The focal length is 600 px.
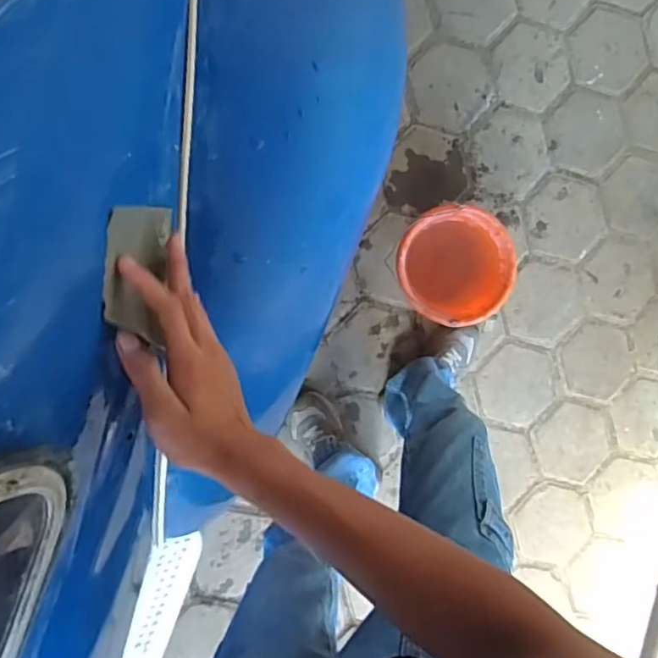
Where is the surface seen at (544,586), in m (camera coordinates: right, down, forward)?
(0.519, 0.603, 1.425)

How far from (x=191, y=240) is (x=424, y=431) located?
527mm

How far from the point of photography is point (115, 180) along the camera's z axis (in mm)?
416

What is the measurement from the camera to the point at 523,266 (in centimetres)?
134.9

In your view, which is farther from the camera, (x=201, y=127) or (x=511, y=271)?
(x=511, y=271)

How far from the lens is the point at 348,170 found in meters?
0.58

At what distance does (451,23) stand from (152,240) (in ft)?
3.53

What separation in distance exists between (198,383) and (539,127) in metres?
1.15

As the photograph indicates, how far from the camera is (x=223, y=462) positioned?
0.45 metres

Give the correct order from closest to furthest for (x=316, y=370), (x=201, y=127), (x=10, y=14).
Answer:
(x=10, y=14) → (x=201, y=127) → (x=316, y=370)

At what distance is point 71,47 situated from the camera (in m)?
0.36

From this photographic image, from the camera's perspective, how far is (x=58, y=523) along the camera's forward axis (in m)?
0.41

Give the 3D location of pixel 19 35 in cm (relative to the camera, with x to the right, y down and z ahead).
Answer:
(-15.7, -15.3, 32.3)

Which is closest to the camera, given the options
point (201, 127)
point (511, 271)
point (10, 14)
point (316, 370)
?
point (10, 14)

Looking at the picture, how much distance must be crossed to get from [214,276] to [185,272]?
56mm

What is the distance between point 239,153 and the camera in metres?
0.52

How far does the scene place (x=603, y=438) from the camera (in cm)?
139.7

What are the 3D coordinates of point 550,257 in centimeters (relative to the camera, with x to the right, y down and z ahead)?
(52.6, -17.3, 133.9)

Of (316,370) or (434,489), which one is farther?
(316,370)

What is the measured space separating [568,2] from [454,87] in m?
0.34

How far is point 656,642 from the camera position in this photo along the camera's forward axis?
1.40 metres

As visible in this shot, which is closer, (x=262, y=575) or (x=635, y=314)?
(x=262, y=575)

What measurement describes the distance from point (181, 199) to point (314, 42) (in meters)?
0.20
